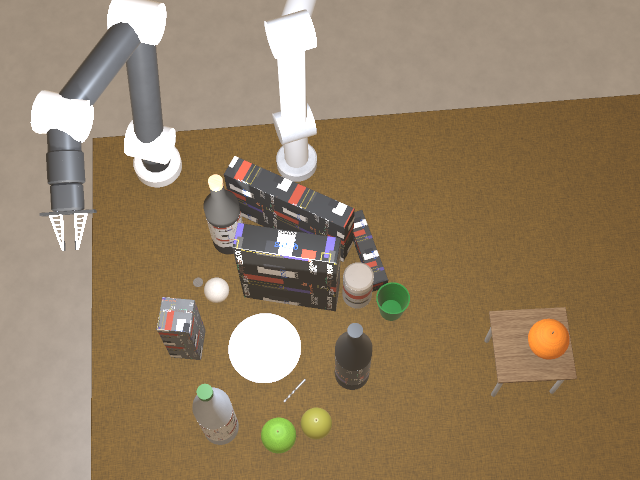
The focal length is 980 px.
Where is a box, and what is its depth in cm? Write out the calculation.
Position in the image: (288, 266)
Edges: (235, 259), (339, 274)
Size in pixels = √((339 - 235)² + (274 - 259)²) = 105 px
Physical size ≈ 21.6 cm
Depth = focal length × physical size / size in pixels = 980 × 21.6 / 105 = 201.6 cm
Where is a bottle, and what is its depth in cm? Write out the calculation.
Position in the image: (353, 358)
Edges: (335, 356), (371, 356)
Size in pixels = 371 - 335 = 36 px
Physical size ≈ 7.2 cm
Depth = focal length × physical size / size in pixels = 980 × 7.2 / 36 = 196.0 cm
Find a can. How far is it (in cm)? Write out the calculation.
Position in the image: (357, 285)
Edges: (343, 285), (372, 285)
Size in pixels = 372 - 343 = 29 px
Physical size ≈ 6.2 cm
Depth = focal length × physical size / size in pixels = 980 × 6.2 / 29 = 209.5 cm
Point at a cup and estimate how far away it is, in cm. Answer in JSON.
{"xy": [392, 300], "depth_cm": 221.6}
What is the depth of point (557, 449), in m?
2.084
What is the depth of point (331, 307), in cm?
219.1
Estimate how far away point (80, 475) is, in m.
2.667
